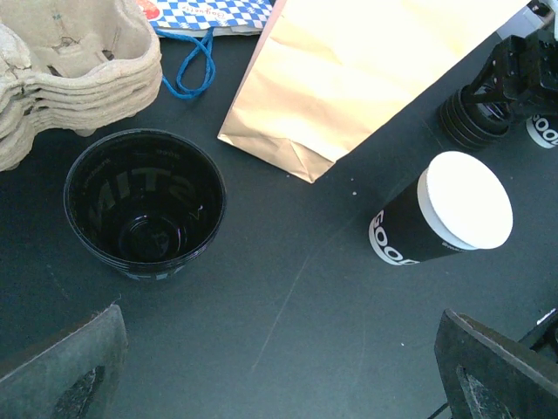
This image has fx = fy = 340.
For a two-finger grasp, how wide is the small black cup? 8.8 centimeters.
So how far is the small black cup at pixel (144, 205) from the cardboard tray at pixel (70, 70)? 12.7 centimeters.
